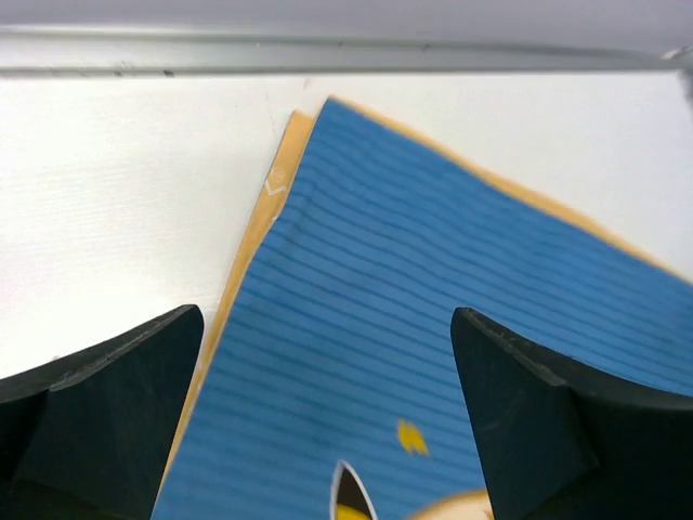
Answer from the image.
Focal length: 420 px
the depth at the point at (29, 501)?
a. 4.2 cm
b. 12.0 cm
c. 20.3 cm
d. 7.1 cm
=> d
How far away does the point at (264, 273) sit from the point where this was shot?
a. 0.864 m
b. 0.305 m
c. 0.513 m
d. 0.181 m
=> b
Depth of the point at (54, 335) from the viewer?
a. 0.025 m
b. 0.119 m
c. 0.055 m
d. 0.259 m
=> d
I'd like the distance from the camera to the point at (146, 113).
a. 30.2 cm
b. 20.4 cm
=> a
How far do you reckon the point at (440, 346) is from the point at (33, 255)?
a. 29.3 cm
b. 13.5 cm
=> a
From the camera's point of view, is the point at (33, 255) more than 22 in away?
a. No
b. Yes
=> a
